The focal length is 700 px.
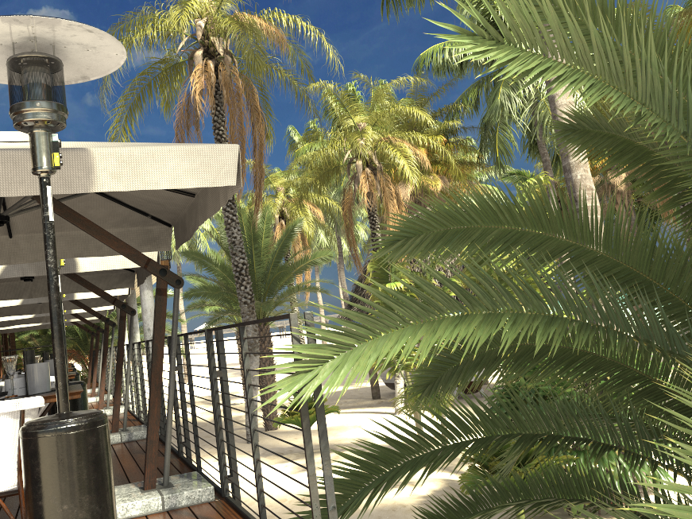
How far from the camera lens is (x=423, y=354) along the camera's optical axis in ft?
8.05

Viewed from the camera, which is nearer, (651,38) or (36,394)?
(651,38)

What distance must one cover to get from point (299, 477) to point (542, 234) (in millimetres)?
10038

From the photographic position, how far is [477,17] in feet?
7.07

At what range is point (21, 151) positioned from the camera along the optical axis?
3129 mm

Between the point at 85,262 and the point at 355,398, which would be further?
the point at 355,398

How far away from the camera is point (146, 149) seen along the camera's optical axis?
3335 millimetres

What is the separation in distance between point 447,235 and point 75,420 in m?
2.16

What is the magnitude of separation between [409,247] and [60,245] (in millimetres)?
2887

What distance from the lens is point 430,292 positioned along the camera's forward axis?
2.69 m

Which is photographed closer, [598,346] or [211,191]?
[598,346]

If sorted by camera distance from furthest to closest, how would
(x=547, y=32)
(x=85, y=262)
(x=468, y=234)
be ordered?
(x=85, y=262) → (x=468, y=234) → (x=547, y=32)

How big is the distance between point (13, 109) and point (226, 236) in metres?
17.2

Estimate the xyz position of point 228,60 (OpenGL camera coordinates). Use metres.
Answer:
(-3.04, 5.14, -18.12)

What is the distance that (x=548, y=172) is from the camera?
2673 centimetres

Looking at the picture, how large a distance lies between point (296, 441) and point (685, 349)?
15049 mm

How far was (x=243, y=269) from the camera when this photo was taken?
58.8 feet

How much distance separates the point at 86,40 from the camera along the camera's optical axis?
2.75 meters

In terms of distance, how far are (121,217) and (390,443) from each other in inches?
122

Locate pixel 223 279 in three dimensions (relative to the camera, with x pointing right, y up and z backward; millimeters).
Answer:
(-3425, -554, -19744)

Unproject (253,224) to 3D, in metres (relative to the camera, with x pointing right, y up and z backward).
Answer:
(-2.32, 0.88, -17.73)

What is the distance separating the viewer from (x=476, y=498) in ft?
12.3

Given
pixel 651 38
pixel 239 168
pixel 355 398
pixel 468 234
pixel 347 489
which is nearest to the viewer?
pixel 651 38
